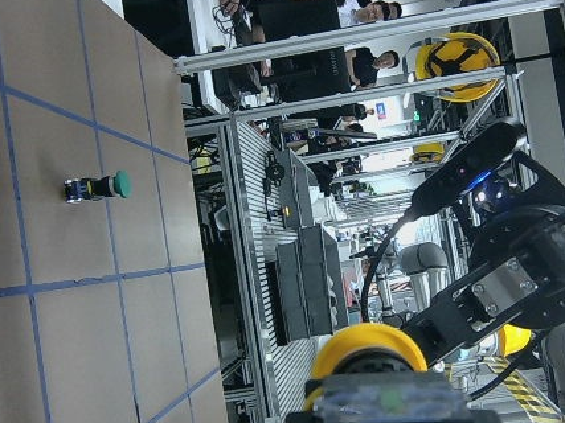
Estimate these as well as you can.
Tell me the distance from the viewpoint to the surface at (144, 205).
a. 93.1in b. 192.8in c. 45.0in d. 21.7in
c. 45.0in
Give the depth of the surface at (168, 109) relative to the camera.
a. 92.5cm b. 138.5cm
b. 138.5cm
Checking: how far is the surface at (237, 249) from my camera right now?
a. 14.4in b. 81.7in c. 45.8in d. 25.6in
b. 81.7in
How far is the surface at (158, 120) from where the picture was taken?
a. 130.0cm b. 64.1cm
a. 130.0cm
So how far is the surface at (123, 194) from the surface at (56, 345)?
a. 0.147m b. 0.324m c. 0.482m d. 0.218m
d. 0.218m
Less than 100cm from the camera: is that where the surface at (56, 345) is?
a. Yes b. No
a. Yes
